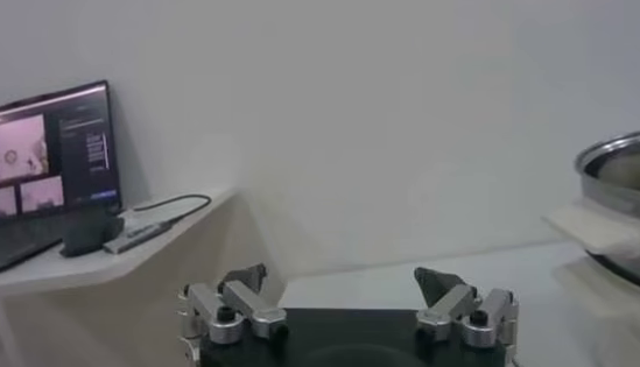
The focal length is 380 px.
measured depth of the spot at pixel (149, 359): 89 centimetres
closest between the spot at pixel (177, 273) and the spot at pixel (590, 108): The spot at pixel (590, 108)
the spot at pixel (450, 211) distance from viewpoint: 69 centimetres
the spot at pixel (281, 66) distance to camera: 69 centimetres
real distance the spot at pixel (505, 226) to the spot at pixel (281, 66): 49 centimetres
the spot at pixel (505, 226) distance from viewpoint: 67 centimetres
